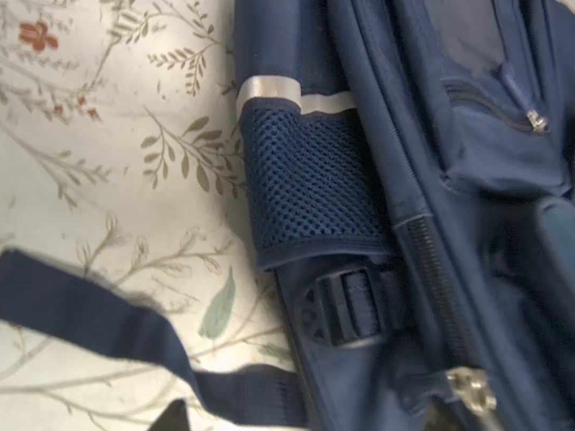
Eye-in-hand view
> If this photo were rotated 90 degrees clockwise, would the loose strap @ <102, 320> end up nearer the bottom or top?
top
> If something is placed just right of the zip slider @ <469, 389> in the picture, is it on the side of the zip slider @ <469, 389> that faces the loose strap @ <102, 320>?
no
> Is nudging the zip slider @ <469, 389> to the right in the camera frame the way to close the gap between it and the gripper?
no
